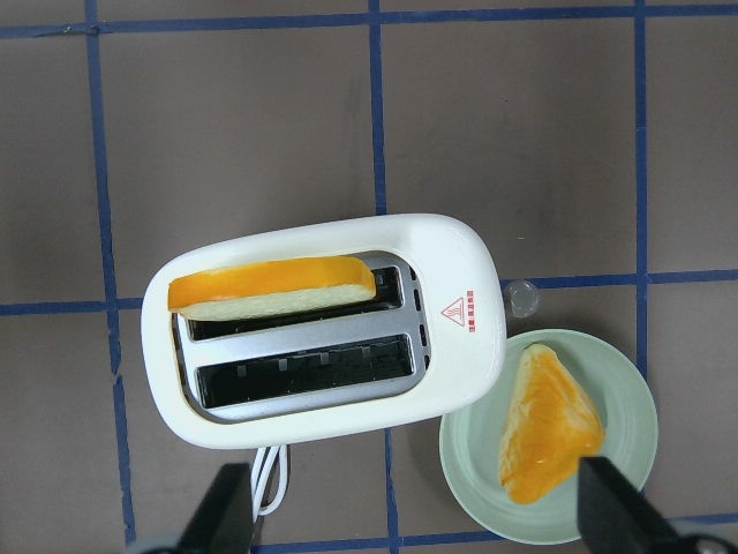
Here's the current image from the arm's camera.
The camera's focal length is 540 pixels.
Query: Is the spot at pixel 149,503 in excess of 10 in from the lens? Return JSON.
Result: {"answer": true}
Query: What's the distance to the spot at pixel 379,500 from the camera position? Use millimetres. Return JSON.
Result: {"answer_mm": 503}
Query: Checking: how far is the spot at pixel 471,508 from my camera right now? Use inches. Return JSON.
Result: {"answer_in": 19.2}
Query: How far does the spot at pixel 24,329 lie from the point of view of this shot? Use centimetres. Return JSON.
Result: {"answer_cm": 47.9}
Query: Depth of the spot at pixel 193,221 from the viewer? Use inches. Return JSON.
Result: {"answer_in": 18.7}
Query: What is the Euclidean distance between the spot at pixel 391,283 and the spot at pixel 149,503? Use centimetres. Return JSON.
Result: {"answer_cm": 34.3}
